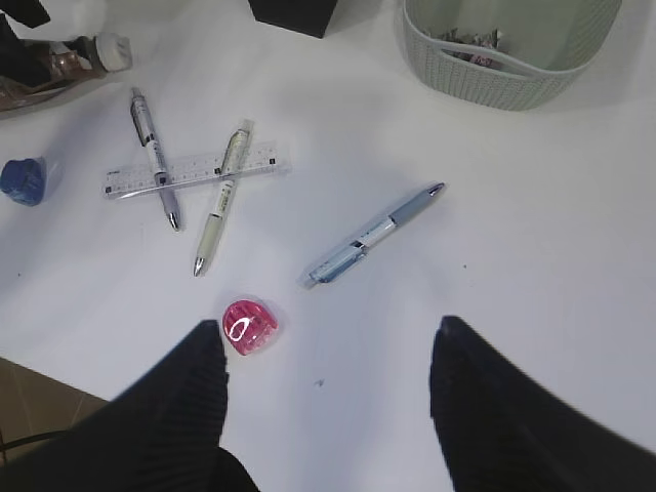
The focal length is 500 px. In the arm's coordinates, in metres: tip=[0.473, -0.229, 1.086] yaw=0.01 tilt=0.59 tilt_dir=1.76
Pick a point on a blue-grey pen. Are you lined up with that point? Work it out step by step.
Blue-grey pen: pixel (342, 260)
Spot straight below the gripper: (361, 310)
Error right in the picture ≈ -0.015 m
Error up in the picture ≈ 0.041 m
Picture right, in the arm's axes = (cos(yaw), sin(yaw)) = (cos(0.01), sin(0.01)) = (1.000, 0.010)
Picture up, in the arm's axes = (-sin(yaw), cos(yaw)) = (-0.010, 1.000)
Move = error right · picture right + error up · picture up = -0.015 · (1.000, 0.010) + 0.041 · (-0.010, 1.000) = (-0.015, 0.041) m
New position = tip + move = (0.473, -0.229) + (-0.015, 0.041) = (0.458, -0.188) m
Distance to move = √((-0.015)² + 0.041²) = 0.044 m
Lined up (within 0.02 m)? 0.044 ≥ 0.02, so no
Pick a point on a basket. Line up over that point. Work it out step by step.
Basket: pixel (555, 36)
Spot straight below the gripper: (361, 310)
Error right in the picture ≈ 0.176 m
Error up in the picture ≈ 0.243 m
Picture right, in the arm's axes = (cos(yaw), sin(yaw)) = (cos(0.01), sin(0.01)) = (1.000, 0.010)
Picture up, in the arm's axes = (-sin(yaw), cos(yaw)) = (-0.010, 1.000)
Move = error right · picture right + error up · picture up = 0.176 · (1.000, 0.010) + 0.243 · (-0.010, 1.000) = (0.174, 0.245) m
New position = tip + move = (0.473, -0.229) + (0.174, 0.245) = (0.647, 0.016) m
Distance to move = √(0.174² + 0.245²) = 0.301 m
Lined up before the move (within 0.02 m)? 0.301 ≥ 0.02, so no
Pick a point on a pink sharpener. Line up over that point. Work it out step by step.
Pink sharpener: pixel (249, 325)
Spot straight below the gripper: (361, 310)
Error right in the picture ≈ -0.089 m
Error up in the picture ≈ -0.011 m
Picture right, in the arm's axes = (cos(yaw), sin(yaw)) = (cos(0.01), sin(0.01)) = (1.000, 0.010)
Picture up, in the arm's axes = (-sin(yaw), cos(yaw)) = (-0.010, 1.000)
Move = error right · picture right + error up · picture up = -0.089 · (1.000, 0.010) + (-0.011) · (-0.010, 1.000) = (-0.089, -0.012) m
New position = tip + move = (0.473, -0.229) + (-0.089, -0.012) = (0.384, -0.241) m
Distance to move = √((-0.089)² + (-0.012)²) = 0.090 m
Lined up before the move (within 0.02 m)? 0.090 ≥ 0.02, so no
